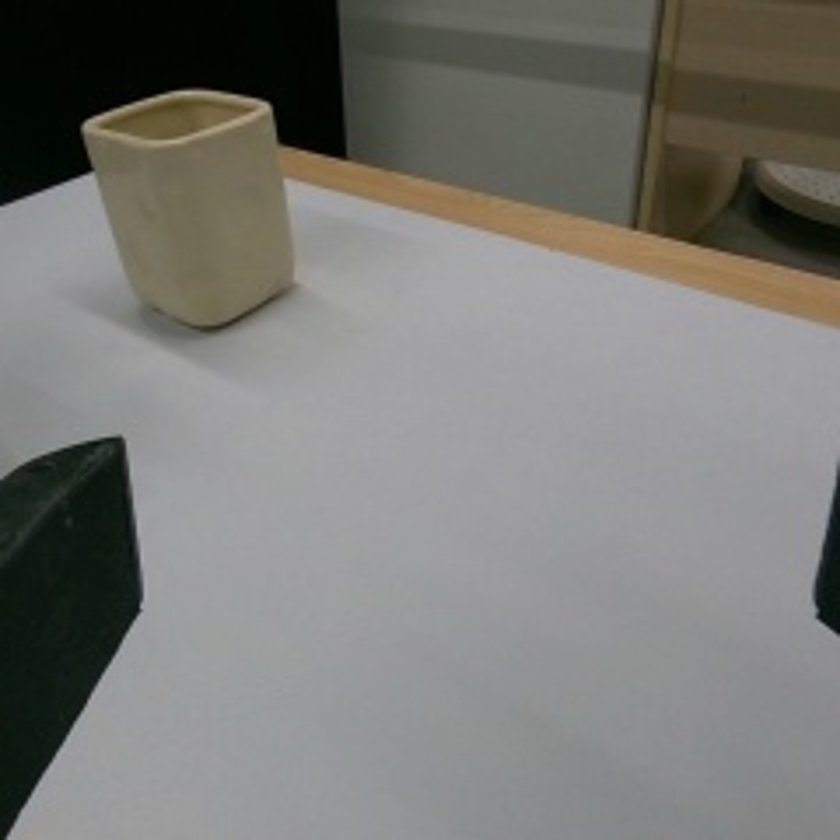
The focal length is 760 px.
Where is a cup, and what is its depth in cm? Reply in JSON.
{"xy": [180, 148], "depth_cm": 36.3}
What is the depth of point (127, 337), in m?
0.428
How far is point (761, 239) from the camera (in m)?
1.778
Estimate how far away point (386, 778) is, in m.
0.220
